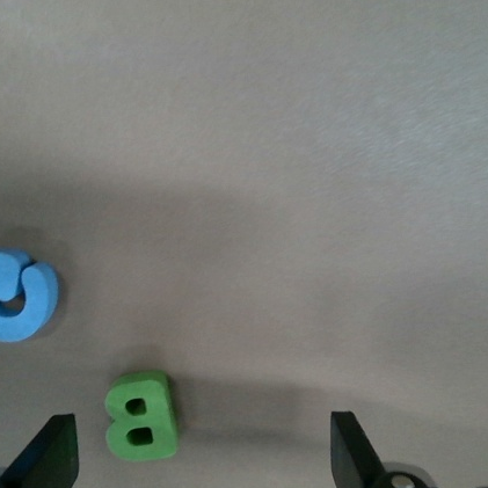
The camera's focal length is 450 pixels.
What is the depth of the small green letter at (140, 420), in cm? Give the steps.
Actual span ≈ 3.2 cm
Opposite edges: (135, 374), (145, 459)
Span in the image = √((145 - 135)² + (459 - 374)²) = 86 px
Depth = focal length × actual span / span in the image = 450 × 3.2 / 86 = 16.7 cm
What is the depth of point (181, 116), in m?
0.149
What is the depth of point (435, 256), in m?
0.157
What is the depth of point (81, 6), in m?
0.143
